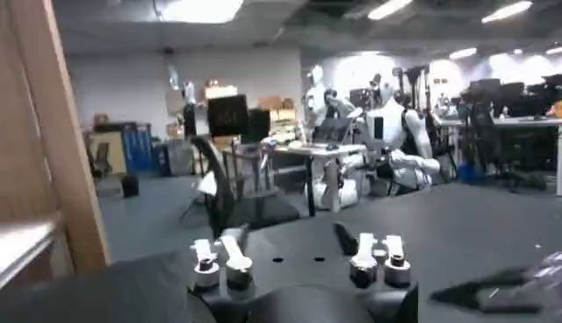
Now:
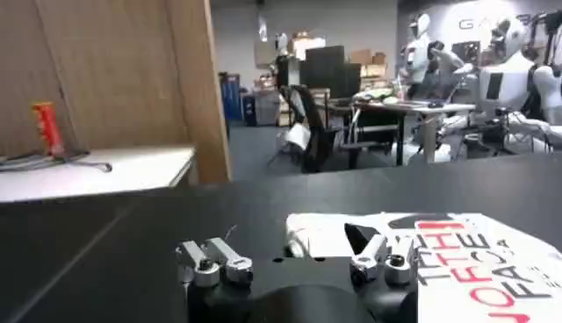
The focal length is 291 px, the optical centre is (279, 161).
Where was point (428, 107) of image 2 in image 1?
[326, 150]
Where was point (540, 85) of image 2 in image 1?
[411, 126]
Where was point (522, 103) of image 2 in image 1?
[401, 141]
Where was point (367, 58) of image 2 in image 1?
[277, 103]
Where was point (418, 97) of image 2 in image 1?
[319, 140]
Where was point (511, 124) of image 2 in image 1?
[394, 161]
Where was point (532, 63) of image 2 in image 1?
[403, 108]
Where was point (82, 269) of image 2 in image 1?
out of view
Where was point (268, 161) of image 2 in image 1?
[182, 215]
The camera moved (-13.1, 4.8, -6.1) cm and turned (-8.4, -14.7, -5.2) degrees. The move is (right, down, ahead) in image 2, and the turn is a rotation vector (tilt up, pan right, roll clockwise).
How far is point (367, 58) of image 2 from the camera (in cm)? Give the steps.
Match in image 1: (277, 103)
Lens distortion: small
Corrected for the turn = (277, 103) rotated by (8.4, 14.7, 5.2) degrees = (363, 57)
Parallax in x = 363 − 367 = -4 px, too small to triangulate
Depth ≈ 685.2 cm
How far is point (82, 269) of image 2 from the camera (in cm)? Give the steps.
Match in image 1: out of view, so can't triangulate
Depth ≈ 40.2 cm
